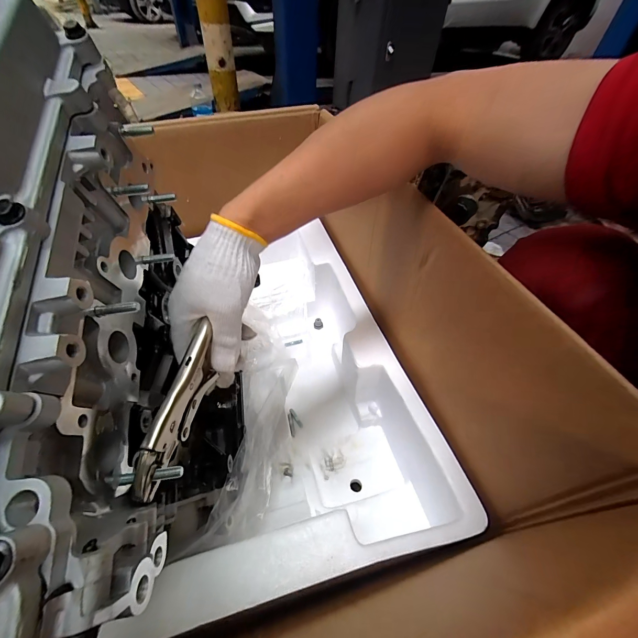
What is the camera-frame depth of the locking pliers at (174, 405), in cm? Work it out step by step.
Opposite edges: (211, 328), (132, 499)
Actual span parallel to the image plane ≈ 16.4 cm
Apparent span = √((211 - 132)² + (499 - 328)²) = 188 px
Focal length ≈ 300 px
Depth = focal length × actual span / apparent span = 300 × 16.4 / 188 = 26.2 cm
